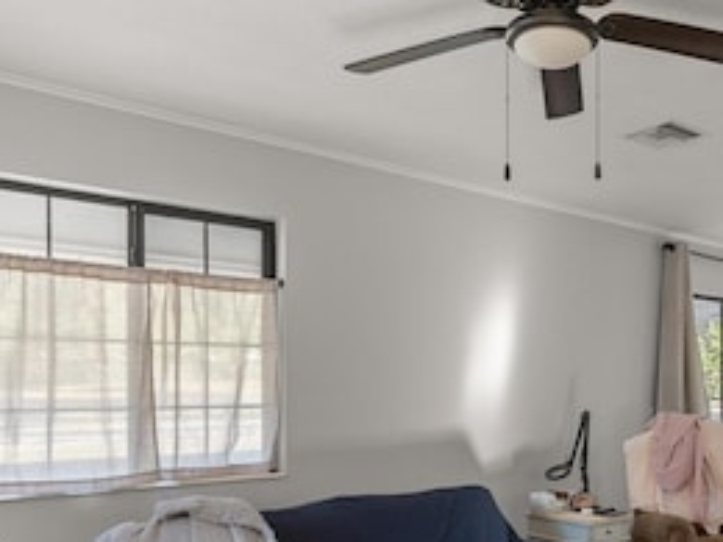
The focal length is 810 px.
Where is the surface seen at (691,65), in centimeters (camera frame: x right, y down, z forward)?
(120, -76, 287)

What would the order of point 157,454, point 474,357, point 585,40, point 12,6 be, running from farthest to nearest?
1. point 474,357
2. point 157,454
3. point 12,6
4. point 585,40

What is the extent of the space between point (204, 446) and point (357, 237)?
4.18 feet

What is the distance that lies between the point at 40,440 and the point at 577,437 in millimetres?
2950

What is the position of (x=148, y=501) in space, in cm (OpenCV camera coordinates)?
(-87, 100, 367)

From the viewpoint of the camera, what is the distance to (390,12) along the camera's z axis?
2730 mm

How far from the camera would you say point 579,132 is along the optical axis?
12.1 feet

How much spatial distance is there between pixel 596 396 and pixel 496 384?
877mm

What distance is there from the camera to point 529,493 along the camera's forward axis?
4.64 meters

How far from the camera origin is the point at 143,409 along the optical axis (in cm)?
369

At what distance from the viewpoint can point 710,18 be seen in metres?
2.51

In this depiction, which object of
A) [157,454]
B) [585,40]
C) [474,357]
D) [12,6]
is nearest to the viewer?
[585,40]

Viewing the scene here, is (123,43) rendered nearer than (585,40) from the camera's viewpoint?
No

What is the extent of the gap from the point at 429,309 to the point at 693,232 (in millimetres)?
2478

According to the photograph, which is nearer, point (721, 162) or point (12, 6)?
point (12, 6)

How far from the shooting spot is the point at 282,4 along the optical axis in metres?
2.77

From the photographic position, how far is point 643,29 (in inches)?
80.0

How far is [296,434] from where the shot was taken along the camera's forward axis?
397cm

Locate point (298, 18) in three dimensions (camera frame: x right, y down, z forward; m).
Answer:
(-0.16, -0.79, 2.85)

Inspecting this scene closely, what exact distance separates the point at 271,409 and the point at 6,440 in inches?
40.6

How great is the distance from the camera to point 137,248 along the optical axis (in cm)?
386

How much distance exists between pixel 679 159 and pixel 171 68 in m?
2.35
